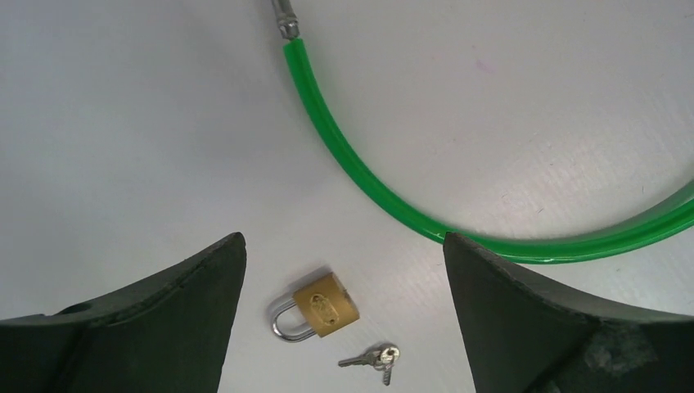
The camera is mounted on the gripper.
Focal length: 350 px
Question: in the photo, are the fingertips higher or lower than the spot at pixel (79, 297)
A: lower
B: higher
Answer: B

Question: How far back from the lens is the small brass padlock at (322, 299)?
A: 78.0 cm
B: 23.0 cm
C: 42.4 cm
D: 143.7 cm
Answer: B

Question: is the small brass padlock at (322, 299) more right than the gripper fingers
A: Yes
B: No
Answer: B

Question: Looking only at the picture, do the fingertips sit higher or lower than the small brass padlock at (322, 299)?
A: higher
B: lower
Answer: A

